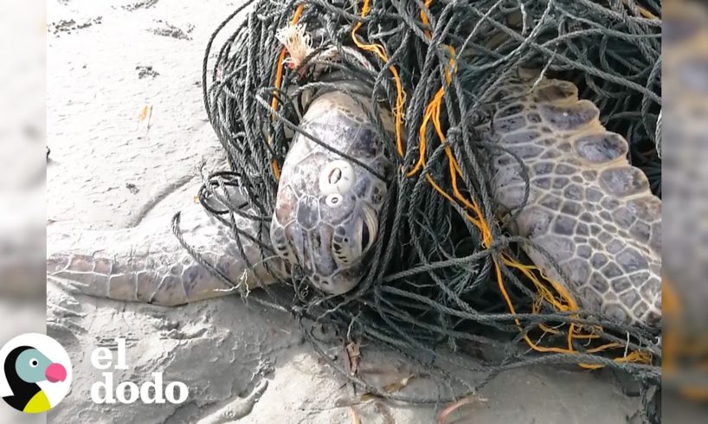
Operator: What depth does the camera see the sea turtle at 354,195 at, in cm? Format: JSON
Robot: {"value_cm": 97.0}
